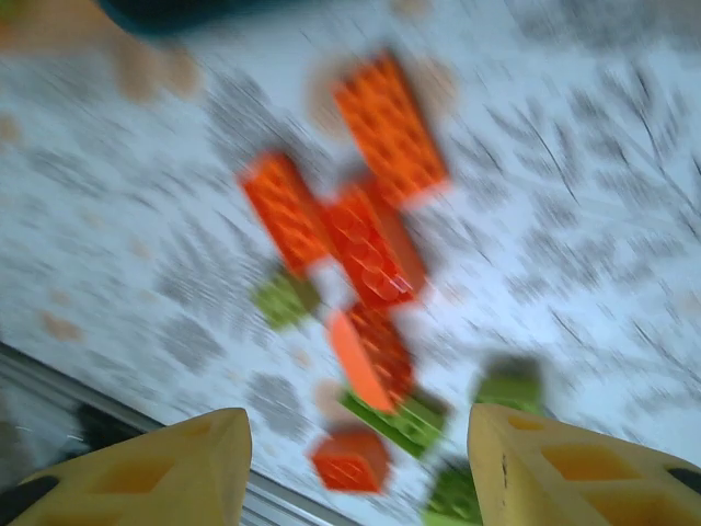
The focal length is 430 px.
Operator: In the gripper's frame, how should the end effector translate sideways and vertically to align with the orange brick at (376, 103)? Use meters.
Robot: Right: 0.010 meters, up: 0.056 meters.
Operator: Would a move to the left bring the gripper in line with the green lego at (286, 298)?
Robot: Yes.
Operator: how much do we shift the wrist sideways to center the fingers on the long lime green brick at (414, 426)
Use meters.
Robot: Right: 0.035 meters.
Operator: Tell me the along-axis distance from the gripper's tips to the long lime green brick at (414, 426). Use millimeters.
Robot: 116 millimeters.
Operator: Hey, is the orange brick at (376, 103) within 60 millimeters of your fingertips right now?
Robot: No.
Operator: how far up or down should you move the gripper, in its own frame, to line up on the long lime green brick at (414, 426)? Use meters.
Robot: Down: 0.121 meters.
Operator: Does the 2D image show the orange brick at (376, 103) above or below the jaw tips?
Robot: Above.
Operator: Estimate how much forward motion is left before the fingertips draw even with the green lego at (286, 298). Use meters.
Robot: 0.147 meters.
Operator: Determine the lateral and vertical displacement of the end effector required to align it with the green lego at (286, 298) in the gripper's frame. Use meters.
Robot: Left: 0.039 meters, down: 0.052 meters.
